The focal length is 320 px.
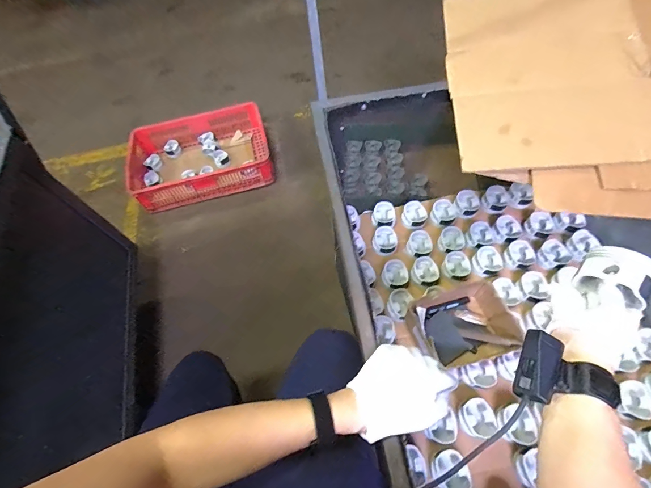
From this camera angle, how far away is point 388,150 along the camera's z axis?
142.8 centimetres

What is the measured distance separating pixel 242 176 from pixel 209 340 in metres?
0.70

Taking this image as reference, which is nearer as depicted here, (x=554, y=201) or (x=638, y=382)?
(x=554, y=201)

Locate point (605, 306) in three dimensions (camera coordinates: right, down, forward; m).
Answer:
(0.361, 0.080, 0.408)

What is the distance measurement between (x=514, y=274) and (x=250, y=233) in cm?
99.2

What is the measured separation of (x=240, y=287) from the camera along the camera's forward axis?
1328mm

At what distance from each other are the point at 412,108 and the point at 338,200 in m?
1.03

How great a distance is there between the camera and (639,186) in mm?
558

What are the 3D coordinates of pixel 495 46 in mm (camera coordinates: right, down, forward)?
(372, -433, 694)

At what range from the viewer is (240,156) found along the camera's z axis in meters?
1.56

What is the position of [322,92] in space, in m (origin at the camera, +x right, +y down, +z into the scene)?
(-0.007, -0.348, 0.726)

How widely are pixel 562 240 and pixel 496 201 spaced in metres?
0.20

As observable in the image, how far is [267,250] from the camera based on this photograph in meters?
1.37

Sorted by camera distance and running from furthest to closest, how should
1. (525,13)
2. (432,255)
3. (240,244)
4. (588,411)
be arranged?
(240,244), (432,255), (525,13), (588,411)

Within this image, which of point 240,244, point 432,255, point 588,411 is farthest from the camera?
point 240,244

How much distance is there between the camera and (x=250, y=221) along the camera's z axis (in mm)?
1377

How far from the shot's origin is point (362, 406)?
380 mm

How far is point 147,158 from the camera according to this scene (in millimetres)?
1501

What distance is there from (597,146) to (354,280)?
53.0 cm

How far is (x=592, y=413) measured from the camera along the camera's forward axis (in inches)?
11.94

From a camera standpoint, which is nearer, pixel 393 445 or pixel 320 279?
pixel 393 445

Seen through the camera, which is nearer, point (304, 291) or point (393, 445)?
point (393, 445)

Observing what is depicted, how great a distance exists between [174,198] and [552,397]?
4.584ft
